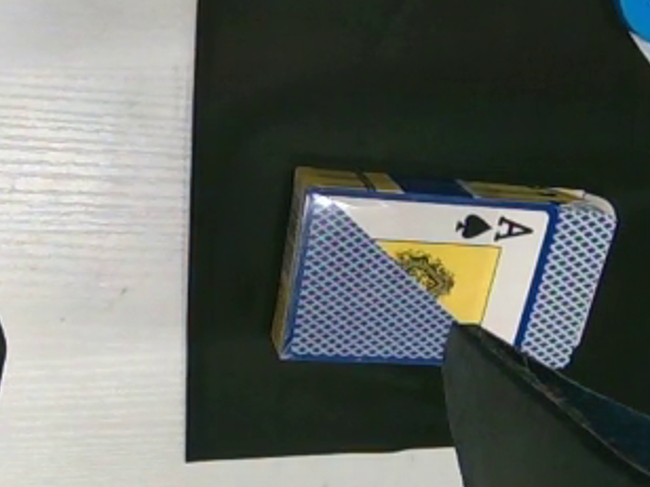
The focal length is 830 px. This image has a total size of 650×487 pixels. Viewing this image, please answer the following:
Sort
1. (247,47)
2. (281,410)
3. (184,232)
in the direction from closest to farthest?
1. (247,47)
2. (184,232)
3. (281,410)

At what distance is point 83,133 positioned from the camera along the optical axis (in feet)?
0.874

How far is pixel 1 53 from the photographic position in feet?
0.822

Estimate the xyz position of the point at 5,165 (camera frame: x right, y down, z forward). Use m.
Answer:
(-0.105, -0.026, 0.265)

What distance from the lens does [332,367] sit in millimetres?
323

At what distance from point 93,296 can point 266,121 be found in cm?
8.7

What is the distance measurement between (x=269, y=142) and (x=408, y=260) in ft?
0.204

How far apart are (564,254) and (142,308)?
15.1 centimetres

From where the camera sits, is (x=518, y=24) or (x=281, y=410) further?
(x=281, y=410)

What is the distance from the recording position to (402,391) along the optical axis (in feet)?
1.098

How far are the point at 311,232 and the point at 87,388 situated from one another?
10.6 centimetres

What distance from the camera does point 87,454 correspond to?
0.316 m

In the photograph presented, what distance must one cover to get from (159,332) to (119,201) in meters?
0.053

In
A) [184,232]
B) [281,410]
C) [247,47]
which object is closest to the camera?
[247,47]

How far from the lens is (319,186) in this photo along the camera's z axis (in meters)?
0.274

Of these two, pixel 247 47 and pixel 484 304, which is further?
pixel 484 304

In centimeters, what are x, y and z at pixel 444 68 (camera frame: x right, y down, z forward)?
(4.0, -5.9, 28.5)

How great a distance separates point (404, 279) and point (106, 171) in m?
0.108

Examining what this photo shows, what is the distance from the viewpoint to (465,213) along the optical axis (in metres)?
0.285

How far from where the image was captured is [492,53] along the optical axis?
287 millimetres

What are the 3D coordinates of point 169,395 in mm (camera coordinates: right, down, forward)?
(-60, 58, 313)

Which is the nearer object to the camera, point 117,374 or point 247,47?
point 247,47

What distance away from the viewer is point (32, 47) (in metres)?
0.252
